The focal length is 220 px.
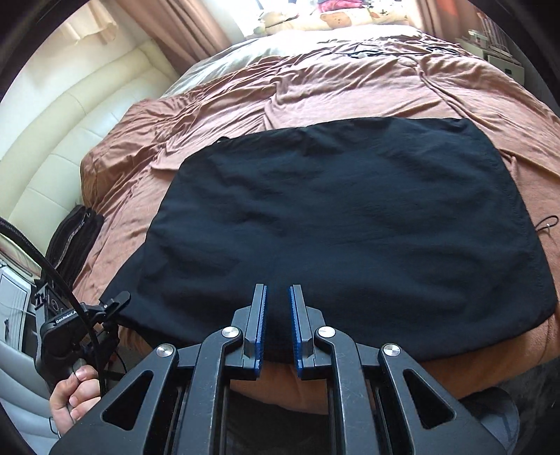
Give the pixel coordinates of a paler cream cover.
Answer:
[280,42]

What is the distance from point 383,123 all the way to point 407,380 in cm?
28.7

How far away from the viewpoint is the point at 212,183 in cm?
30.1

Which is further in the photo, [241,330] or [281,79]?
[281,79]

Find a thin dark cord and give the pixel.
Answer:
(550, 222)

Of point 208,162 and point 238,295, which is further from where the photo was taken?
point 208,162

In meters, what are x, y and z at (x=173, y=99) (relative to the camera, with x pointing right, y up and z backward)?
(-0.512, 0.684, -0.847)

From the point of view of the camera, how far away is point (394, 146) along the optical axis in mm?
215

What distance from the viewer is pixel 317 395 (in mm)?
136

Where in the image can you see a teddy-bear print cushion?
(335, 19)

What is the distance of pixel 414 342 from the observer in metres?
0.121

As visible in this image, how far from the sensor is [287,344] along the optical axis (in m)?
0.156

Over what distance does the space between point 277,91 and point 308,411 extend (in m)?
0.606

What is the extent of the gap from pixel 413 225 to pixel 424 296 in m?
0.067

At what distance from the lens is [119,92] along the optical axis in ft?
3.023

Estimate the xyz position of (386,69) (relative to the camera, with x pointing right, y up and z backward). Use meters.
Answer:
(0.243, 0.382, -0.345)

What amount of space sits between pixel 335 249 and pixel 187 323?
15.7 centimetres

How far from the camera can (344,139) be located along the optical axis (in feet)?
0.821

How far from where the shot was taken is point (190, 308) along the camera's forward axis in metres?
0.200

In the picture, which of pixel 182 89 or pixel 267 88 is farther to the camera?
pixel 182 89
